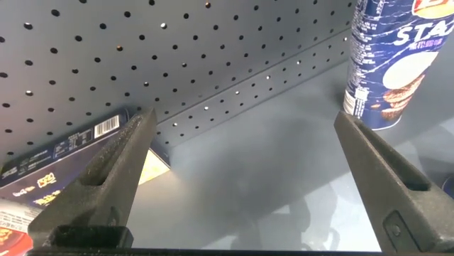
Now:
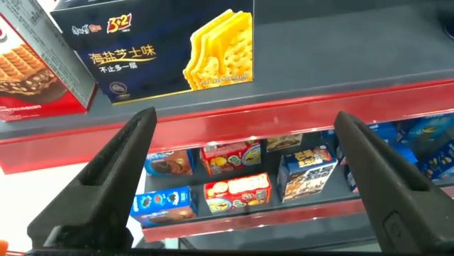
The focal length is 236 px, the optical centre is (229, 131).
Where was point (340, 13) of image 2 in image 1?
[305, 188]
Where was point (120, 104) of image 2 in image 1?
out of view
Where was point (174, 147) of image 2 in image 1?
out of view
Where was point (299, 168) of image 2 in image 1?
out of view
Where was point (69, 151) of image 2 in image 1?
out of view
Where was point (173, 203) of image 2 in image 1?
out of view
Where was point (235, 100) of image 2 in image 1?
out of view
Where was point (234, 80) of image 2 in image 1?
out of view
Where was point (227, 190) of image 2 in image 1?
out of view
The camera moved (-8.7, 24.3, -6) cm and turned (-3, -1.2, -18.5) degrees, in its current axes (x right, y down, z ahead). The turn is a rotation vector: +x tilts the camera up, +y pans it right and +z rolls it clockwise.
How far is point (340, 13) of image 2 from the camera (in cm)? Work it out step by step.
Same point in image 1: (305, 188)
Lens distortion: small
Corrected for the turn = (305, 188) rotated by (3, 1.2, 18.5) degrees = (289, 197)
Disparity in y = 197 − 13 = 184 px
Pixels from centre = 197 − 131 = 66 px
Depth = (focal length × move down − pixels from centre × move ahead) ÷ disparity = (236 × 24.3 − 66 × (-6)) ÷ 184 = (5734.8 − (-396)) ÷ 184 = 6130.8 ÷ 184 = 33.3 cm
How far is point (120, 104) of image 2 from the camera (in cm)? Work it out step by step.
Same point in image 1: out of view, so can't triangulate
Depth by eye ≈ 24.8 cm
